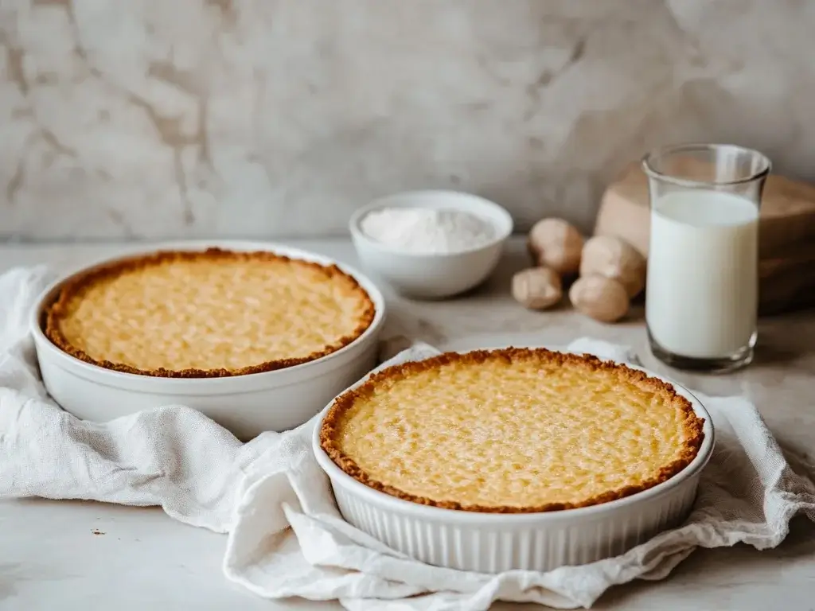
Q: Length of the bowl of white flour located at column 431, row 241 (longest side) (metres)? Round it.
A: 0.12 metres.
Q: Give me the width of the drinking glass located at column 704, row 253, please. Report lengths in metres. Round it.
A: 0.08 metres.
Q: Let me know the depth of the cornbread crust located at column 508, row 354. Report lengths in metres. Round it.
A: 1.19 metres.
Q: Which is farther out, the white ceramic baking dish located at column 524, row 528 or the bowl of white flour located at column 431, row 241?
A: The bowl of white flour.
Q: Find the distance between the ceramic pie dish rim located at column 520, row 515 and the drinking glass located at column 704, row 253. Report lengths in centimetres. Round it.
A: 30 centimetres.
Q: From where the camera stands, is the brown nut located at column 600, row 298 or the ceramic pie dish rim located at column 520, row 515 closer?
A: The ceramic pie dish rim.
